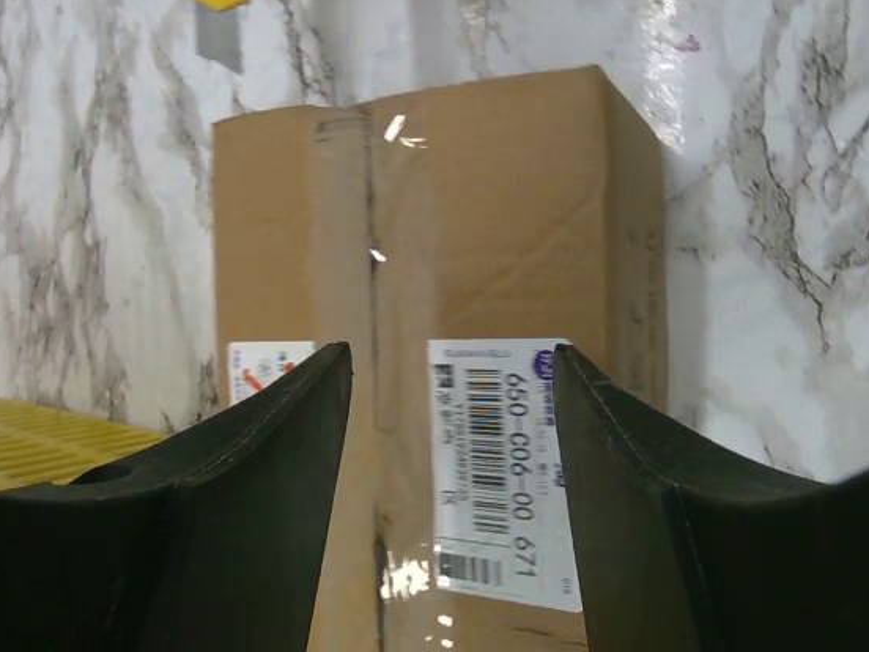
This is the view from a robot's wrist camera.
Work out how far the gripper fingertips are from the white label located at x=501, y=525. Something like 0.06 m.
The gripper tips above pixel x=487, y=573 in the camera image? Yes.
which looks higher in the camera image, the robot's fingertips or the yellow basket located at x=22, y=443 The robot's fingertips are higher in the camera image.
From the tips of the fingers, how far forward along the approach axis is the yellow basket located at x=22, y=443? 0.06 m along the approach axis.
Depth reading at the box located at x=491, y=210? The box located at x=491, y=210 sits about 0.17 m away.
